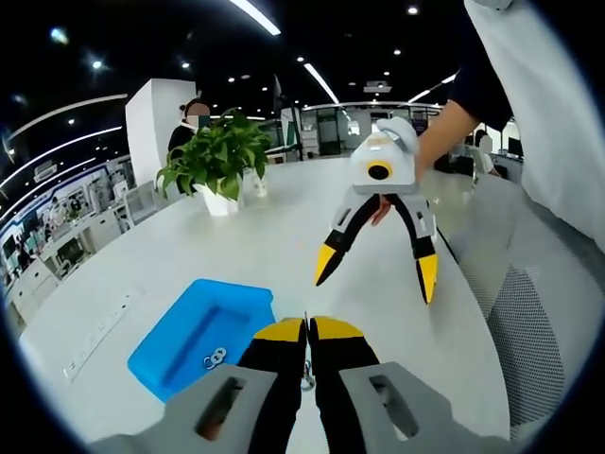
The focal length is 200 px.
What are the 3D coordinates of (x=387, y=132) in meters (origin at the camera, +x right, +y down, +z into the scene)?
(0.091, -0.107, 0.195)

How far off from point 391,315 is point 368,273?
0.089 metres

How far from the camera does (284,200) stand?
70.1 centimetres

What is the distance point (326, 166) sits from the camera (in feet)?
4.132

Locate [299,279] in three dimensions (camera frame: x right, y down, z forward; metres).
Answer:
(-0.012, 0.081, 0.308)

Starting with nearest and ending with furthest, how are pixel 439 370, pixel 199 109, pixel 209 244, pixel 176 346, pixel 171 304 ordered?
pixel 439 370 → pixel 176 346 → pixel 171 304 → pixel 209 244 → pixel 199 109

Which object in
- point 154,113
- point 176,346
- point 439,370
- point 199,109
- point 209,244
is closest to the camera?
point 439,370

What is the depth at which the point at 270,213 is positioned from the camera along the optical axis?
0.593 meters

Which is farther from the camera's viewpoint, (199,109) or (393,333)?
(199,109)

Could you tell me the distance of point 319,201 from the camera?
0.630 m

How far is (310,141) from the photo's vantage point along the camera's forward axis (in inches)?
219.44

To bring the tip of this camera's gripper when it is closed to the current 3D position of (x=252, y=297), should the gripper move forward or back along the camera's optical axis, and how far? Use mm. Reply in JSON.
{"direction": "forward", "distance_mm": 107}

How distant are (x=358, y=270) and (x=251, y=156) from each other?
433 millimetres

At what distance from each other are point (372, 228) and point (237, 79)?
4.566 m

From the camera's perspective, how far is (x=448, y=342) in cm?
15.5

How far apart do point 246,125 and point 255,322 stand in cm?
57.6

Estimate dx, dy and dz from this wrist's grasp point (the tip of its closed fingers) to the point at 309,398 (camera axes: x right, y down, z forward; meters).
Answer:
(-0.001, 0.102, 0.021)

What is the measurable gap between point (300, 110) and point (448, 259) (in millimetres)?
6022

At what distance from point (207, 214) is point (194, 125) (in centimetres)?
110.7

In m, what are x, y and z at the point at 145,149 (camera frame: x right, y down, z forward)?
(-2.602, -1.256, 2.250)

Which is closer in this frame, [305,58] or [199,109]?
[199,109]

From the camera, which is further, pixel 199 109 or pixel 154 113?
pixel 154 113

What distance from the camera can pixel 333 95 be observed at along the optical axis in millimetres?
4757

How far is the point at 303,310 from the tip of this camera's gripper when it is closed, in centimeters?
14.1

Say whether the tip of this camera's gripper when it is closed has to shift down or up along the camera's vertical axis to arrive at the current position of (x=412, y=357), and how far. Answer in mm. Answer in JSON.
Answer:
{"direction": "down", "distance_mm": 78}

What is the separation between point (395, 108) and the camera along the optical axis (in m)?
4.722

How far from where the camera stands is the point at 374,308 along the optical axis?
23.1cm
